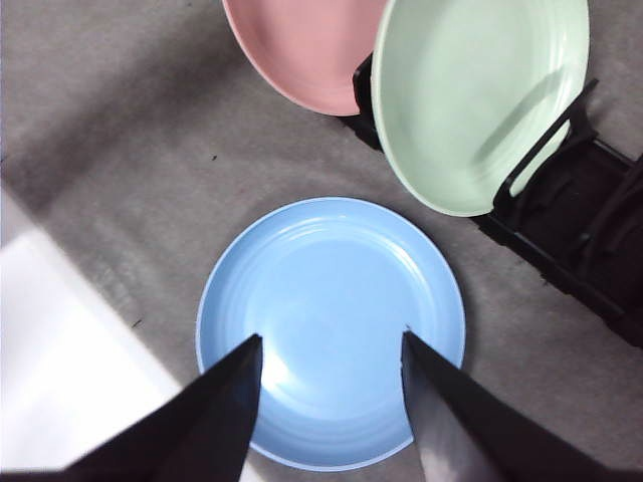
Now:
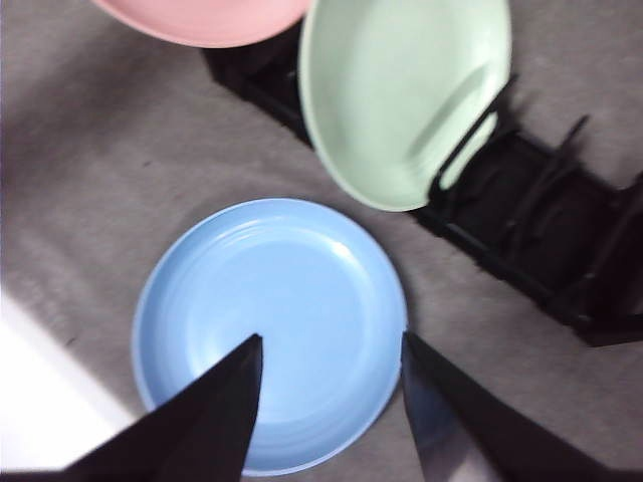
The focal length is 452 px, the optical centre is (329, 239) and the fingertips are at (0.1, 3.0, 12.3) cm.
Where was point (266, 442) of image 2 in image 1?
[316, 437]
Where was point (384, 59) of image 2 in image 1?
[455, 60]
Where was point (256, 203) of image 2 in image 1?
[317, 201]
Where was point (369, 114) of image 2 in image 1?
[436, 116]
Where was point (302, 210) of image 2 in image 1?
[362, 210]
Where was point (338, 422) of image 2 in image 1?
[388, 426]
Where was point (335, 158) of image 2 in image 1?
[399, 158]
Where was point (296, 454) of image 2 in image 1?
[345, 453]
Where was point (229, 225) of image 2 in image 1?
[290, 221]
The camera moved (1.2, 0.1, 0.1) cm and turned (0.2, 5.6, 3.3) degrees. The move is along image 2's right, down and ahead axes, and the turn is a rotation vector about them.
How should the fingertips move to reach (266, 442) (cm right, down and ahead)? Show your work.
In image 1: (316, 437)
Lens distortion: small
Corrected for the turn = (316, 437) rotated by (-0.2, -5.6, -3.3) degrees = (283, 442)
Parallax in x = 283 − 266 = 17 px
Pixels from centre = 283 − 329 = -46 px
Depth = (focal length × move right − pixels from centre × move ahead) / parallax = (452 × 1.2 − (-46) × 0.1) / 17 = (542.4 − (-4.6)) / 17 = 547 / 17 = 32.2 cm
Right of the camera = (x − centre x) × depth / focal length = (266 − 329) × 32.2 / 452 = -4.5 cm
Down from the camera = (y − centre y) × depth / focal length = (442 − 239) × 32.2 / 452 = 14.5 cm
From the fingertips = (right, down, depth) − fingertips = (-4.5, 14.5, 32.2) − (0.1, 3.0, 12.3) = (-4.6, 11.5, 19.9) cm
Between the fingers? no
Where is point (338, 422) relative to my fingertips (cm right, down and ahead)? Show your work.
In image 1: (388, 426)
Lens distortion: small
Corrected for the turn = (388, 426) rotated by (-0.2, -5.6, -3.3) degrees = (354, 424)
Parallax in x = 354 − 338 = 16 px
Pixels from centre = 354 − 329 = 25 px
Depth = (focal length × move right − pixels from centre × move ahead) / parallax = (452 × 1.2 − 25 × 0.1) / 16 = (542.4 − 2.5) / 16 = 539.9 / 16 = 33.7 cm
Right of the camera = (x − centre x) × depth / focal length = (338 − 329) × 33.7 / 452 = 0.7 cm
Down from the camera = (y − centre y) × depth / focal length = (422 − 239) × 33.7 / 452 = 13.6 cm
From the fingertips = (right, down, depth) − fingertips = (0.7, 13.6, 33.7) − (0.1, 3.0, 12.3) = (0.6, 10.6, 21.4) cm
Between the fingers? no
